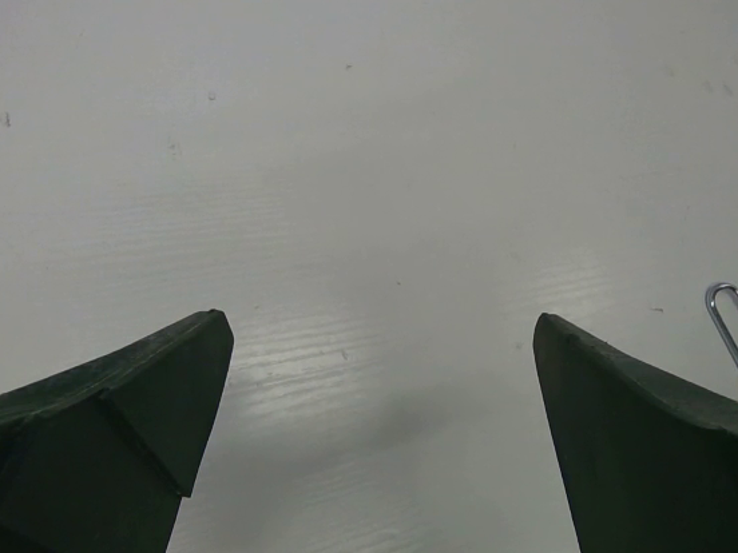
[request] Need depth of point (248,130) from the camera. No need to be exact.
[reply] ~272 mm
[request] From this vantage point, how far off is point (360,231)? No need to be exact.
[reply] ~268 mm
[request] In this picture, how far from the camera is point (126,468)? No need to be exact.
[reply] ~99 mm
[request] How far does point (571,350) lie from the point of view of this shot? No need to be exact.
[reply] ~116 mm
[request] Compute the norm of the vector from point (360,231) to point (126,468). No need to be exact.
[reply] ~184 mm
[request] Please determine how far apart point (384,350) and point (615,522) are. No need to be exact.
[reply] ~166 mm
[request] If I'm looking through this camera, how far away is point (531,448)? No need to be exact.
[reply] ~254 mm
